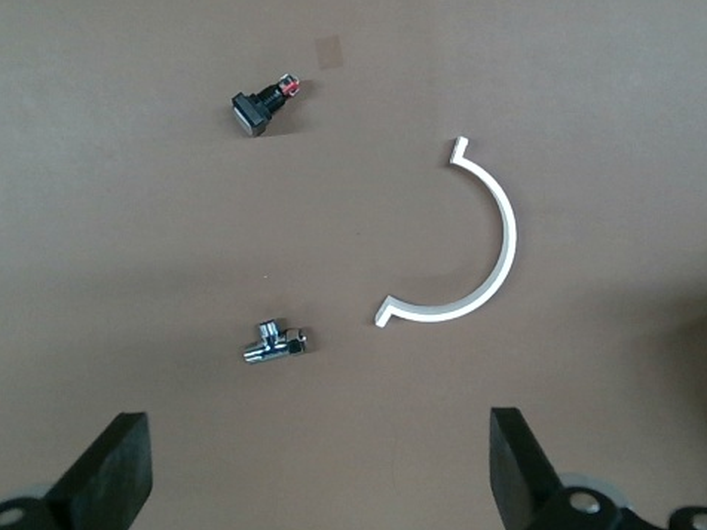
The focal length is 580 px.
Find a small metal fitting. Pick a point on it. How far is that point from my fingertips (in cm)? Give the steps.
Where the fingertips would meet: at (323, 423), depth ~ 16.4 cm
Small metal fitting: at (277, 343), depth ~ 55.3 cm
Ahead = object depth - fingertip depth = 55.3 - 16.4 = 38.9 cm
Right of the fingertips ~ -6.9 cm
Down from the fingertips ~ 7.1 cm
Total distance = sqrt(ahead**2 + right**2 + down**2) = sqrt(38.9**2 + (-6.9)**2 + 7.1**2) = 40.1 cm
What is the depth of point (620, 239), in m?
0.55
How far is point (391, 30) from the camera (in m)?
0.54
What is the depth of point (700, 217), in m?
0.55
